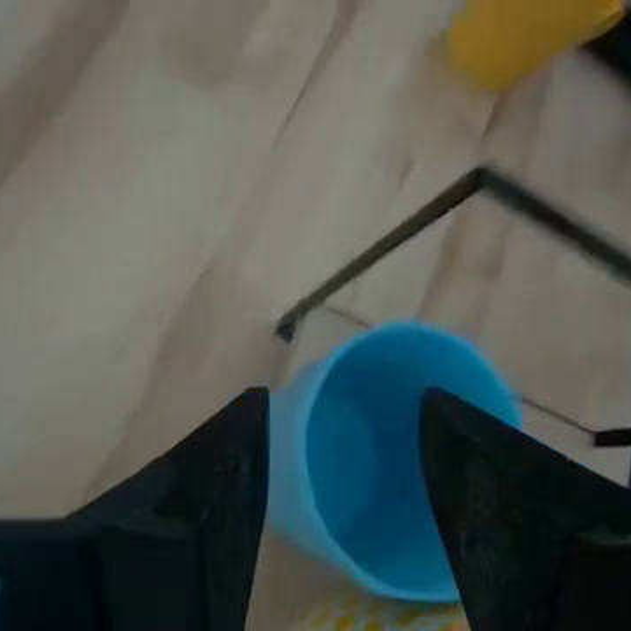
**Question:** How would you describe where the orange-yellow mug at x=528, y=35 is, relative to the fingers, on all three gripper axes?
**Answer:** 0.149 meters to the right, 0.109 meters up and 0.350 meters forward

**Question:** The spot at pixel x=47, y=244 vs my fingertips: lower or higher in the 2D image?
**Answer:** higher

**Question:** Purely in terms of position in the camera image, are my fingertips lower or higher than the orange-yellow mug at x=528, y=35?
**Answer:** lower

